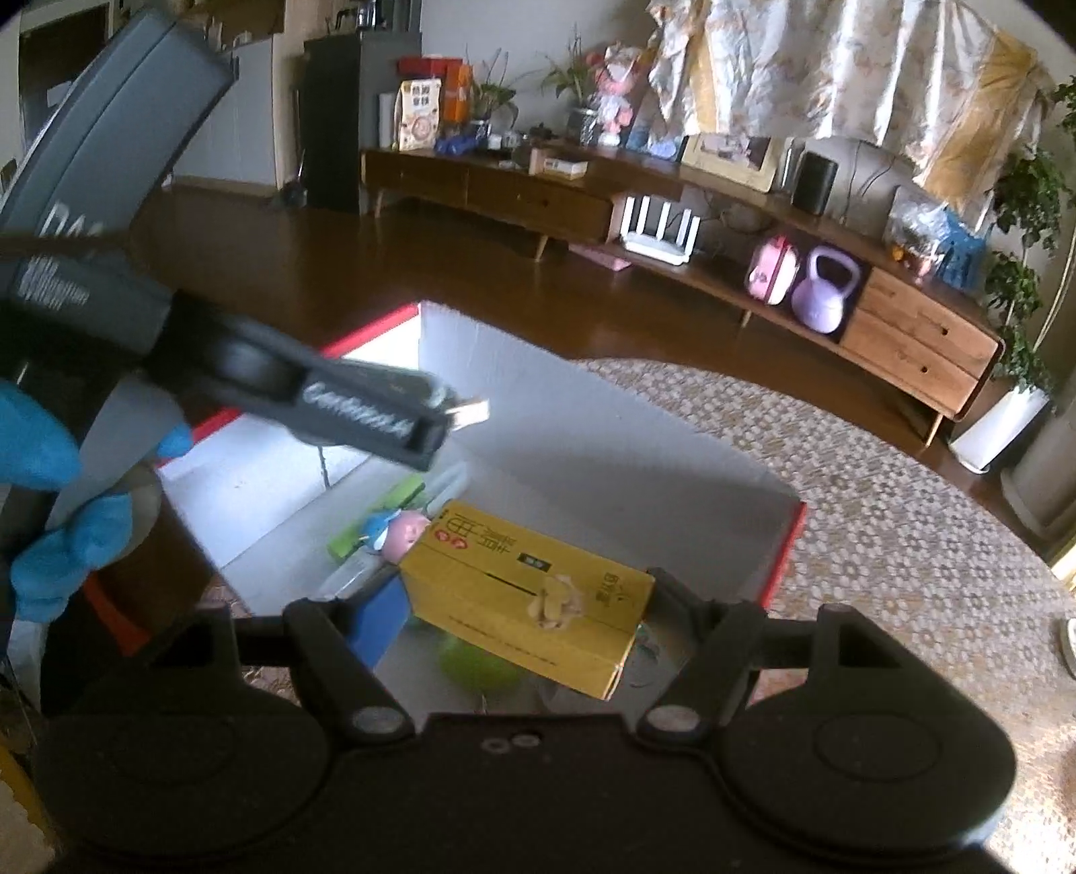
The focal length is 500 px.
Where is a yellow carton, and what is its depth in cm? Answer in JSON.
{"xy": [555, 608], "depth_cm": 11.3}
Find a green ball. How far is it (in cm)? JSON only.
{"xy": [469, 665], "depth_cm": 22.7}
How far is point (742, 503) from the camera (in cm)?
25.6
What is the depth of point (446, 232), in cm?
191.7
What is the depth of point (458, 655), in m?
0.23
